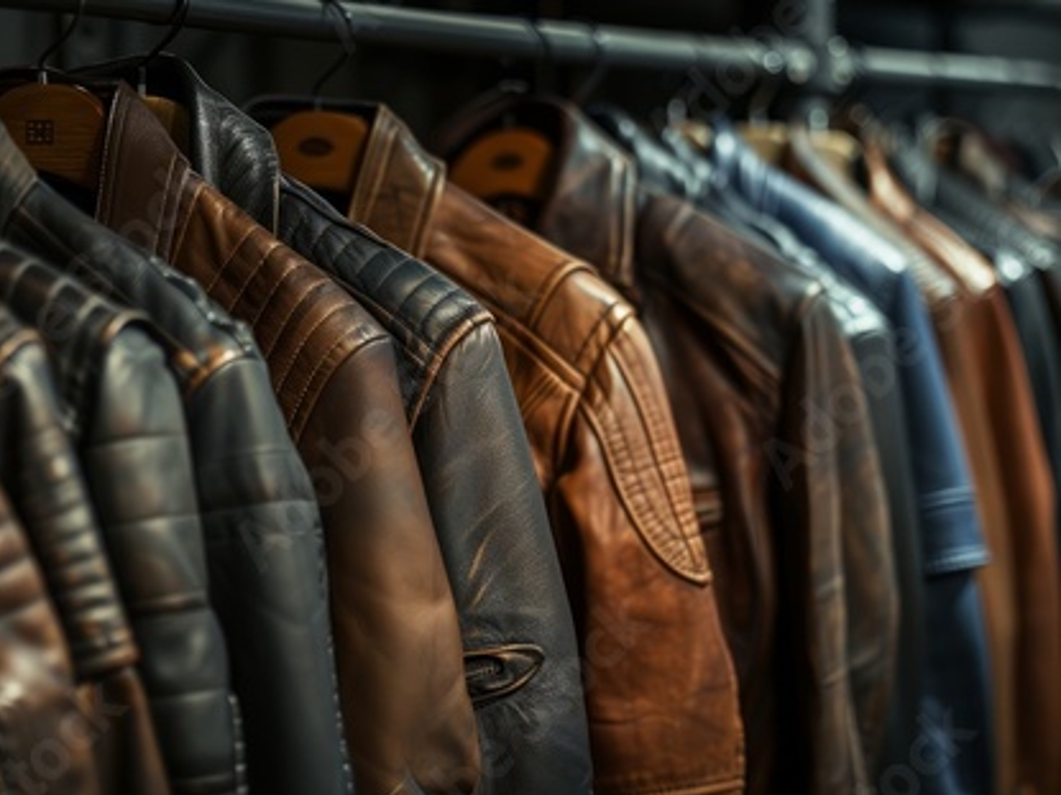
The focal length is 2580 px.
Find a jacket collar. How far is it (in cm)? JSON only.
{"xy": [210, 134], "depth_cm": 181.9}
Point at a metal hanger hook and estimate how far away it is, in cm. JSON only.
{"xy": [594, 67], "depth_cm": 225.3}
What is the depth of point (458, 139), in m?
2.20
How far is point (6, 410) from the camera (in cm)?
151.8
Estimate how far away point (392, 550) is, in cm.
170.3
